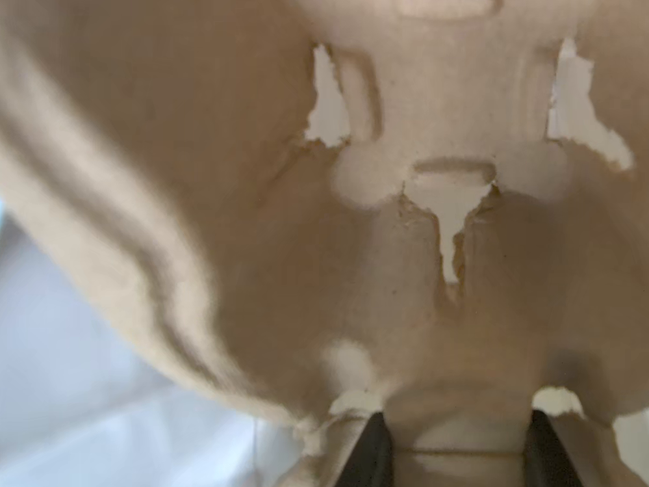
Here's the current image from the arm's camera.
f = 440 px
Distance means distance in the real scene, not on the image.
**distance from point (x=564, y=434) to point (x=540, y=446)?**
0.6cm.

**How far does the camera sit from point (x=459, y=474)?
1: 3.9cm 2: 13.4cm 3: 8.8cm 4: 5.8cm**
3

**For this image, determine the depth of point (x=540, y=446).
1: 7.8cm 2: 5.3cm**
1

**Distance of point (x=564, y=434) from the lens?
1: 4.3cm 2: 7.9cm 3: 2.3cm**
2

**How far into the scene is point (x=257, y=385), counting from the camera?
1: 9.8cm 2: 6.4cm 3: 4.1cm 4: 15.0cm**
1

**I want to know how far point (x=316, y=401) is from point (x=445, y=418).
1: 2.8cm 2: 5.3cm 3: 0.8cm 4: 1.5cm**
1

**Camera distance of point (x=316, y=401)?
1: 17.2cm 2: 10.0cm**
2

